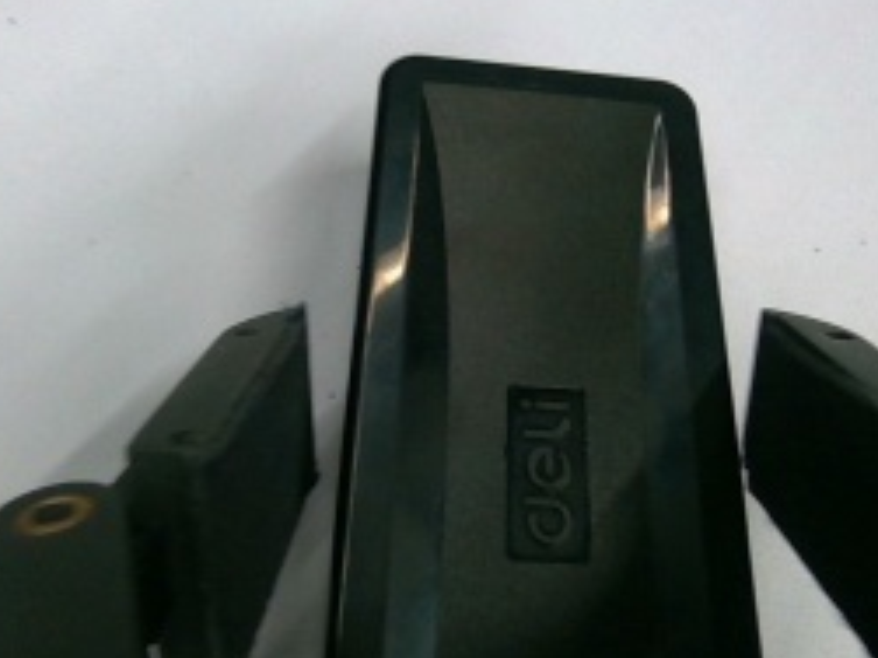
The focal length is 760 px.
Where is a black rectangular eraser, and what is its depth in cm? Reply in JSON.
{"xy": [536, 404], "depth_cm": 7.9}
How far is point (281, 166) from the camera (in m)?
0.138
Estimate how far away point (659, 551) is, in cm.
7.5
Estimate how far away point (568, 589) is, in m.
0.072
